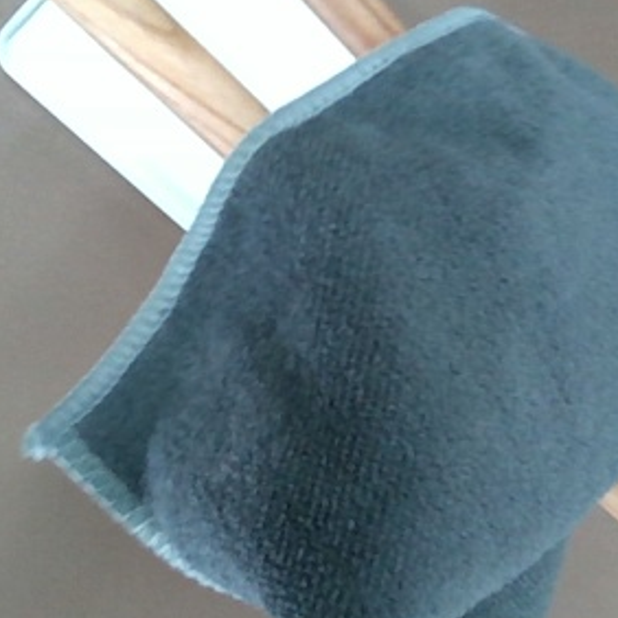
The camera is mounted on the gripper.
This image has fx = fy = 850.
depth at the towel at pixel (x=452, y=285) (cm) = 15.1
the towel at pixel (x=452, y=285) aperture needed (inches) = 3.4
